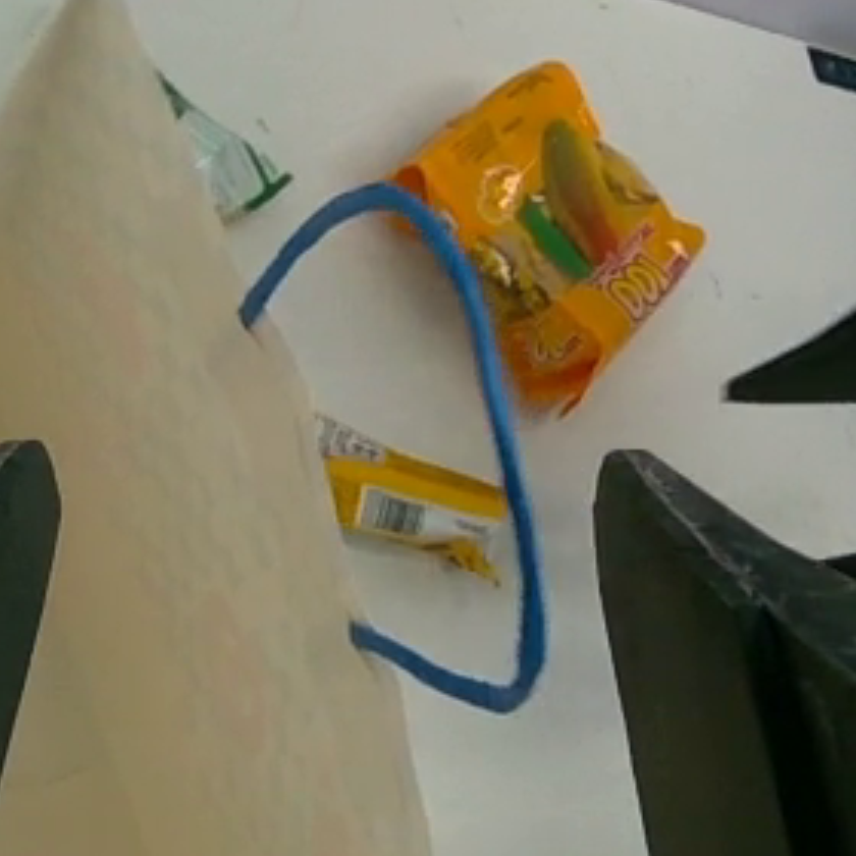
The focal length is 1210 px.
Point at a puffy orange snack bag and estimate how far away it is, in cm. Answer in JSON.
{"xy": [573, 243], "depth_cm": 64.1}
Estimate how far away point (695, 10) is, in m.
0.89
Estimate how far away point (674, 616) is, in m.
0.11
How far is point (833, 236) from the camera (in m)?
0.85
